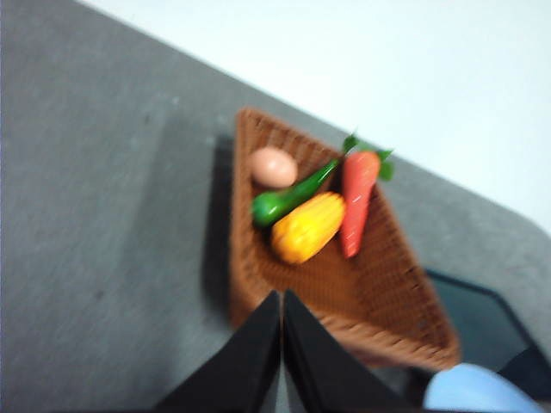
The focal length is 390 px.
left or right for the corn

right

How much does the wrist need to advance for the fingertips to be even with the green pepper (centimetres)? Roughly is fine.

~23 cm

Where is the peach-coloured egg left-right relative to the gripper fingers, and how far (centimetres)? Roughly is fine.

left 1 cm

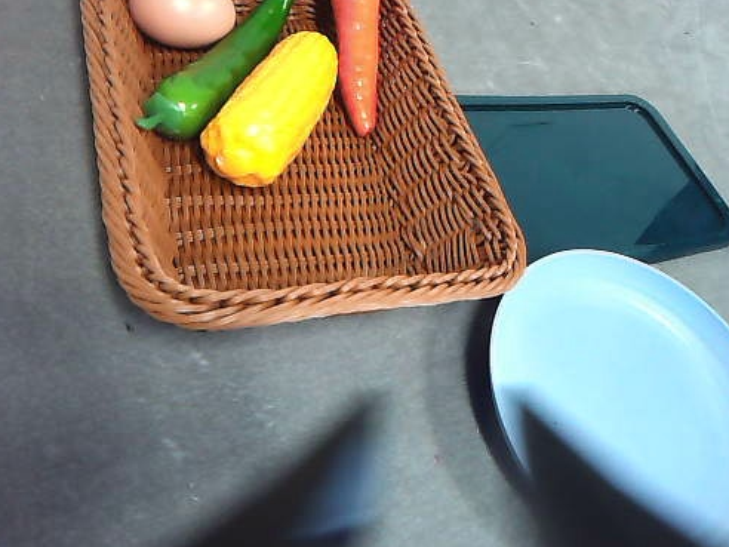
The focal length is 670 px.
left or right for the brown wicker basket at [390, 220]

left

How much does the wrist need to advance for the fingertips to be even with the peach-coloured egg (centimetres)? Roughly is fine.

~31 cm

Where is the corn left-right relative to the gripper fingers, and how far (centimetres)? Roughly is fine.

left 9 cm

